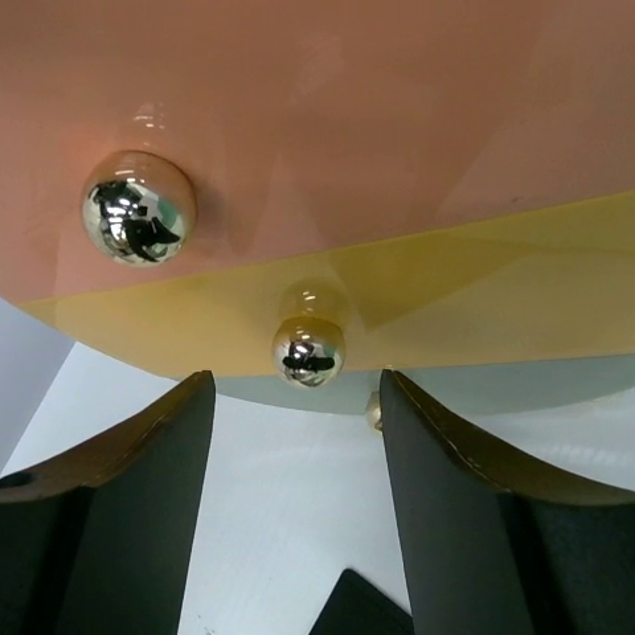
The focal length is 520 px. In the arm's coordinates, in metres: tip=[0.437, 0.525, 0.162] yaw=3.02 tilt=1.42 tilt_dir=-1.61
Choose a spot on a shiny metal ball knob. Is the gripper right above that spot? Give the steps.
Shiny metal ball knob: at (310, 351)
Spot straight below the gripper: (309, 395)
Gap right in the image ≈ 0.004 m
Gap up in the image ≈ 0.011 m
Image right, in the arm's axes = (cos(yaw), sin(yaw)) = (cos(3.02), sin(3.02)) = (-0.993, 0.121)
Image up, in the arm's axes = (-sin(yaw), cos(yaw)) = (-0.121, -0.993)
Move = gap right × image right + gap up × image up = 0.004 × (-0.993, 0.121) + 0.011 × (-0.121, -0.993) = (-0.005, -0.010) m
Goal = tip + move = (0.437, 0.525) + (-0.005, -0.010) = (0.432, 0.515) m
Length of the move = √((-0.005)² + (-0.010)²) = 0.011 m
Lined up (within 0.02 m)? 0.011 < 0.02, so yes
